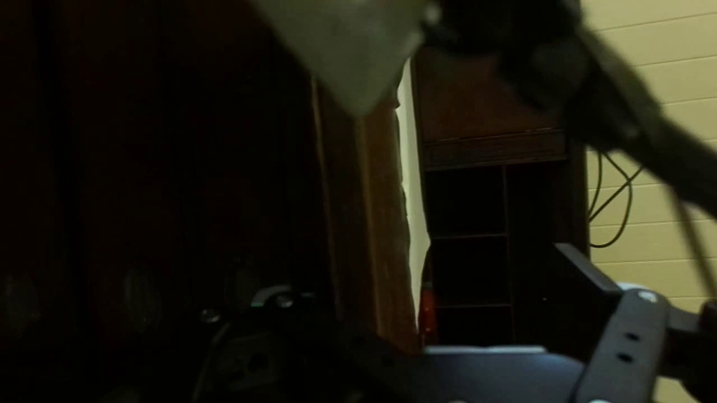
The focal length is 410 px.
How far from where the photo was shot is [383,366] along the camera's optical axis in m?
0.083

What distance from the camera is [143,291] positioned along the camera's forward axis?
1.709 ft

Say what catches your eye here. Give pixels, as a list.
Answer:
- lowered panel (363, 235)

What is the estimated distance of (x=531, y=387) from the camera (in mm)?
85

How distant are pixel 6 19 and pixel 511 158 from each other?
2.319ft

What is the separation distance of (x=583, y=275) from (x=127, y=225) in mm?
532

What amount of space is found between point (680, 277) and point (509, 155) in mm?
541

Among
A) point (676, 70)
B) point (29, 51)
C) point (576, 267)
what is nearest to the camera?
point (576, 267)

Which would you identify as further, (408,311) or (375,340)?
(408,311)

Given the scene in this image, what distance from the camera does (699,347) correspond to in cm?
11.1

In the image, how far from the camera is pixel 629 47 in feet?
2.729

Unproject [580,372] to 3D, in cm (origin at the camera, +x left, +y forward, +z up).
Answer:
(-4.2, 8.0, -3.3)

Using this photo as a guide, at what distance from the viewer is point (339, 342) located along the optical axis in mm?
90

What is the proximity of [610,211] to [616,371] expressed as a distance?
0.933m

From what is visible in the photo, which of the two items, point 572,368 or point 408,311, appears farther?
point 408,311

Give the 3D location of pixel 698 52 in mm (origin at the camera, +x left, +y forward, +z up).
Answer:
(-662, 808, 297)

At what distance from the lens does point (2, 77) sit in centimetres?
53.3

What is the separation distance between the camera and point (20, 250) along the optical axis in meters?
0.555
